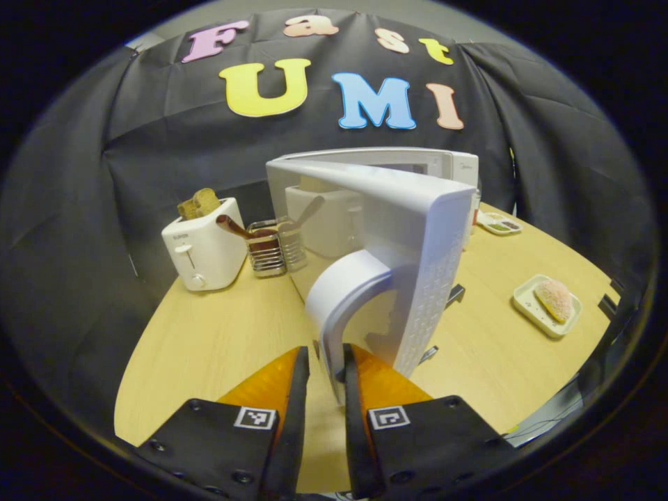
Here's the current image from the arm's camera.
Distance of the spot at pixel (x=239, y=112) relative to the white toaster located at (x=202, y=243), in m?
0.611 meters.
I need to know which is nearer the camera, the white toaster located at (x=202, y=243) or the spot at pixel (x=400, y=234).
The spot at pixel (x=400, y=234).
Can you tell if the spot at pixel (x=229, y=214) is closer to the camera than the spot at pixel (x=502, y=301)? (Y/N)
N.
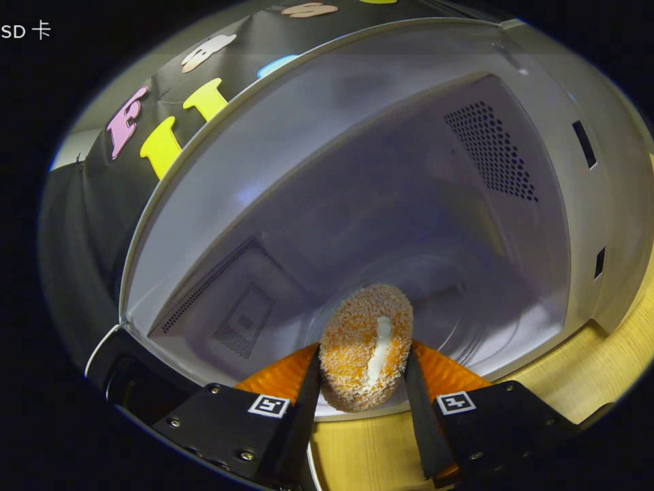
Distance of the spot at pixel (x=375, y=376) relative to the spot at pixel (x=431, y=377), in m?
0.030 meters.
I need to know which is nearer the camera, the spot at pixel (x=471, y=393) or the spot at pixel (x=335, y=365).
The spot at pixel (x=471, y=393).
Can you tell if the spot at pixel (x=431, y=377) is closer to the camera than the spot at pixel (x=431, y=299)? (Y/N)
Y.
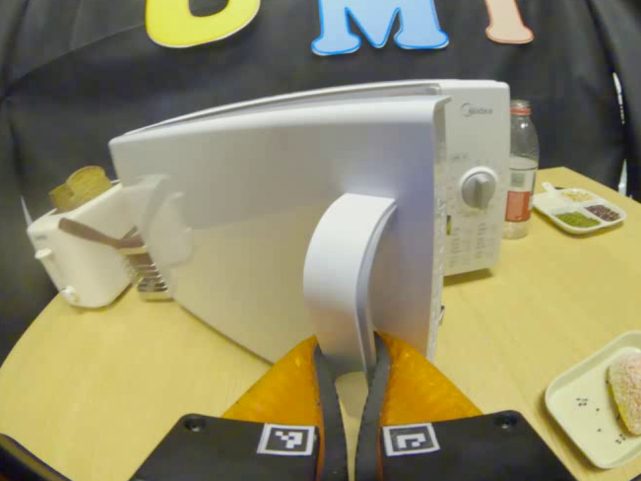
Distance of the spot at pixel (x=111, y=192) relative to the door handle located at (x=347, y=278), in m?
0.550 meters.
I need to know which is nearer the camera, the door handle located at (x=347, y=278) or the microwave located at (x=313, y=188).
The door handle.
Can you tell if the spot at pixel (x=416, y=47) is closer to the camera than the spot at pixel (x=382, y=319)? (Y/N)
N.
